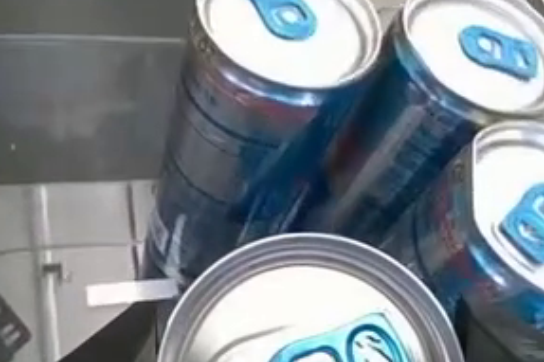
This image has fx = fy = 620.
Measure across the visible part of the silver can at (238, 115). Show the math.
Real size ≈ 4.6 cm
Opposite edges: (178, 103), (332, 134)
Size in the image = √((332 - 178)² + (134 - 103)²) = 157 px
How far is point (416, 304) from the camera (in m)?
0.100
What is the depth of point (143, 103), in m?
0.261
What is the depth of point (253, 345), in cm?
9.8
